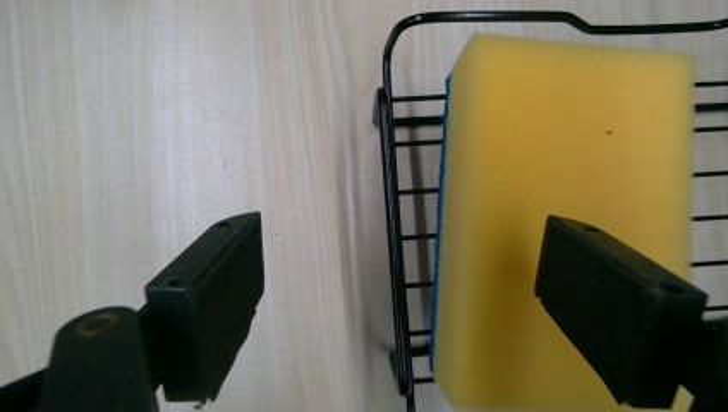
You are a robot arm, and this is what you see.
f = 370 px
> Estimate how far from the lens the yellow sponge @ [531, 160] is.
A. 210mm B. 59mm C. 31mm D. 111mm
D
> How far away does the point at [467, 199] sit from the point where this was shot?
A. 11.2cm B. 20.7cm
A
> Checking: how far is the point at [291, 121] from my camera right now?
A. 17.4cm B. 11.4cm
A
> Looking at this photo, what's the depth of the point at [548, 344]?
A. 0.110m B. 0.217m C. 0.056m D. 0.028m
A
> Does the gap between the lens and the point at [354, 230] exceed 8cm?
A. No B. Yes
B
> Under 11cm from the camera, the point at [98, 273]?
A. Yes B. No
B
